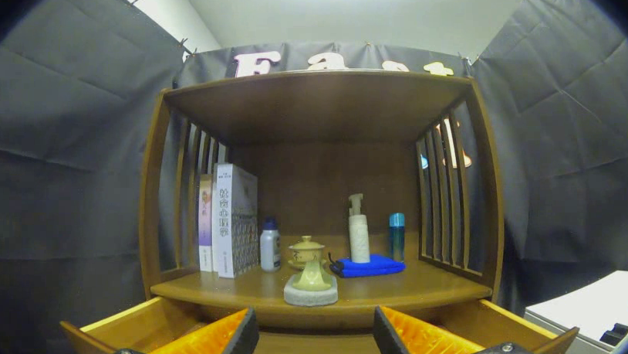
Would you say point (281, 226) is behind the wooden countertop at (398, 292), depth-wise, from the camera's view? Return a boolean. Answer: true
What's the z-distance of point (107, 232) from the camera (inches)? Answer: 25.8 in, roughly.
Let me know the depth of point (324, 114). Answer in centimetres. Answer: 52.2 cm, roughly.
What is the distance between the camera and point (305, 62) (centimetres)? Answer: The camera is 140.9 cm from point (305, 62).
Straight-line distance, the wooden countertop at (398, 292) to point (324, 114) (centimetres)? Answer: About 41.3 cm.
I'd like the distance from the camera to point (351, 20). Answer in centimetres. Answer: That's 191.8 cm.
